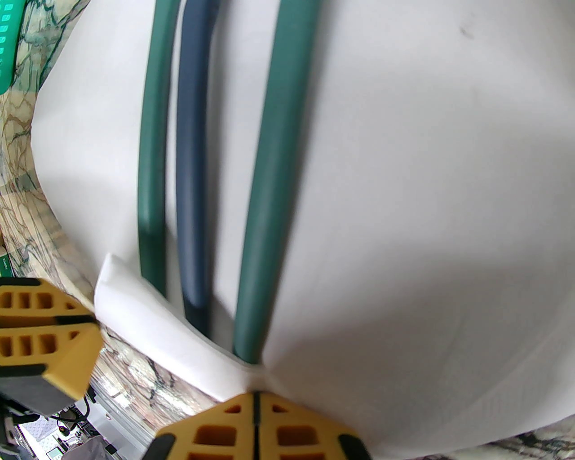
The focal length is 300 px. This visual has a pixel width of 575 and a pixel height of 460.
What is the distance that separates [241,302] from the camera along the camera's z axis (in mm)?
72

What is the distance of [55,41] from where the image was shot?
4.05 inches

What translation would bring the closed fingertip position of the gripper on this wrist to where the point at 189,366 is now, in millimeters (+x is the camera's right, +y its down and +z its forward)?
(-25, -5, 0)

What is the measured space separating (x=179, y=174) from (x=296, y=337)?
0.048 metres

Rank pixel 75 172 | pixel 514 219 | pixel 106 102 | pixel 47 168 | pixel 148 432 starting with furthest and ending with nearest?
pixel 148 432 > pixel 47 168 > pixel 75 172 > pixel 106 102 > pixel 514 219

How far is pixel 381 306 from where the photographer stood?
56 mm

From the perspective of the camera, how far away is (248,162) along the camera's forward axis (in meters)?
0.062

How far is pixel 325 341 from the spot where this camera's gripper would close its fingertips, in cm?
3.6

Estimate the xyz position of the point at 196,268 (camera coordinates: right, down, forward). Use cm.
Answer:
(-1.6, 0.9, 7.7)

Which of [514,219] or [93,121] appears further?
[93,121]

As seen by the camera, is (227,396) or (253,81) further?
(227,396)

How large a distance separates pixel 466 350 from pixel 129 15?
0.415 ft

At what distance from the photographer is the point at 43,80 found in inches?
4.70

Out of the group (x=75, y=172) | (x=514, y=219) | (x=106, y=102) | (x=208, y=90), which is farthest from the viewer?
(x=75, y=172)

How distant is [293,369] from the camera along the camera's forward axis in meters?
0.075

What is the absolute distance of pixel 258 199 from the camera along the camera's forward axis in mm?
59

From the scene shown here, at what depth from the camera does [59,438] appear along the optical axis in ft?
6.560

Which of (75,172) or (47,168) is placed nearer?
(75,172)

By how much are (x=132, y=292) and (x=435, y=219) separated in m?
0.080

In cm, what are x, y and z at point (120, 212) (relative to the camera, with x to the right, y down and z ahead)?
(-4.8, -0.7, 9.7)

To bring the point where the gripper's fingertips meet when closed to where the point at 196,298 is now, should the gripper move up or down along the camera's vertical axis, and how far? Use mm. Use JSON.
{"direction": "up", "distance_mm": 31}

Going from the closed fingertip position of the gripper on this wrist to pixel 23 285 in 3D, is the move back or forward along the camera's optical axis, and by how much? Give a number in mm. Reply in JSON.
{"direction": "forward", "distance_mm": 25}

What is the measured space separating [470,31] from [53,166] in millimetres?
173

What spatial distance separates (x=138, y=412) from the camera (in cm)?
19.7

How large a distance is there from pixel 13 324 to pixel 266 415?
4.84 inches

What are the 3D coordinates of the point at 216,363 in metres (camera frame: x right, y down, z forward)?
(-0.013, 0.039, 0.084)

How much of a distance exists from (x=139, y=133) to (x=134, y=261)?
48 millimetres
